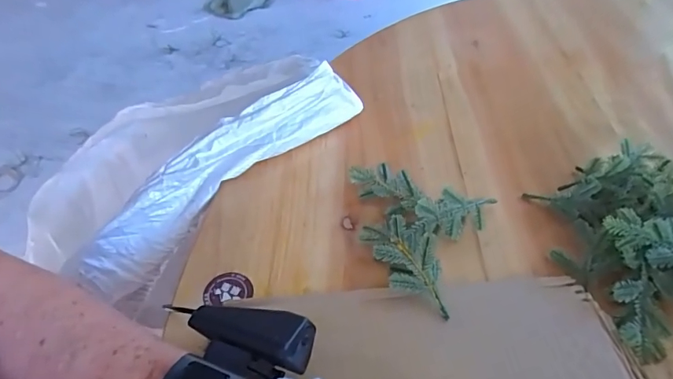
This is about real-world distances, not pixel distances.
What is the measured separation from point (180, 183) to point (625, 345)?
34.0 cm

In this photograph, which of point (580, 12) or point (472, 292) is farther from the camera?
point (580, 12)

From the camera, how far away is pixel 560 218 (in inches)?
14.44

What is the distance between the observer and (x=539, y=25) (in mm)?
633

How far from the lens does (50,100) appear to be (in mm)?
1743

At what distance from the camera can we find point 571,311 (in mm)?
310

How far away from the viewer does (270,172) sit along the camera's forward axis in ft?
1.37

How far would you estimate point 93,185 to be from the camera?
596 mm

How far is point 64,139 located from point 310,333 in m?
1.54

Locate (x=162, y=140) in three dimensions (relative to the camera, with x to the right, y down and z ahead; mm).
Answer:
(-221, -62, 585)

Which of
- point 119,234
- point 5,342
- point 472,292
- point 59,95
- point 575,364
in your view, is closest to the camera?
point 5,342

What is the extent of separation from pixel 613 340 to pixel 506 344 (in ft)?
0.23

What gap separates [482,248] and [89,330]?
27.2 centimetres

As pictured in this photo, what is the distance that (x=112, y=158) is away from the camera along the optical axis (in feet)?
1.98

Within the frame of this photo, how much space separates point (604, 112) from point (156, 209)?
0.47 metres

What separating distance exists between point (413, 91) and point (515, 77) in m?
0.12

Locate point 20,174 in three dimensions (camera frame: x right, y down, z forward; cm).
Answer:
(-97.9, -4.5, 143.0)

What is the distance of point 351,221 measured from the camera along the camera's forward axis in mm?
376

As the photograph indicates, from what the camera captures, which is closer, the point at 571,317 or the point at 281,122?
the point at 571,317

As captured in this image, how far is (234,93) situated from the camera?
52.2 centimetres

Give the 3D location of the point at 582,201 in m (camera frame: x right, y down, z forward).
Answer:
(0.199, 0.010, 0.372)

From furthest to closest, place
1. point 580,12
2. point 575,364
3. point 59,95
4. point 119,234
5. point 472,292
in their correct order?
point 59,95
point 580,12
point 119,234
point 472,292
point 575,364

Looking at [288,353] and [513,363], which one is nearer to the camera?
[288,353]
